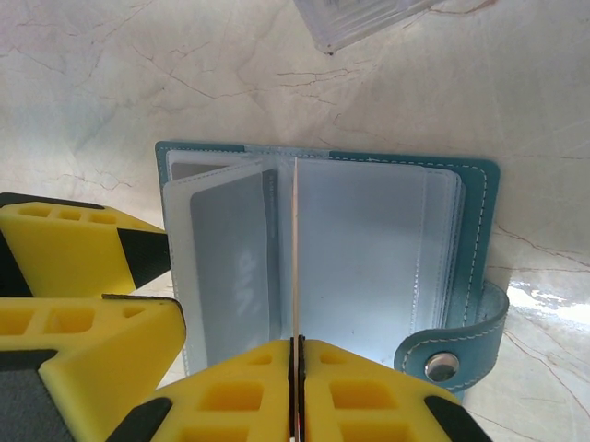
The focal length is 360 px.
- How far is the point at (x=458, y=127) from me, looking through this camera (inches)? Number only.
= 4.6
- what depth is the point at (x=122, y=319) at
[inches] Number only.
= 3.7
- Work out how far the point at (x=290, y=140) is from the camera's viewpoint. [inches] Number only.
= 6.0
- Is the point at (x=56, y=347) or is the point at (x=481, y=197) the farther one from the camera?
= point at (x=481, y=197)
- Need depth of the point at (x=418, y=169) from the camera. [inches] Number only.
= 4.9
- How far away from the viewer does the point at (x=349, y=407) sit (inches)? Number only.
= 2.8
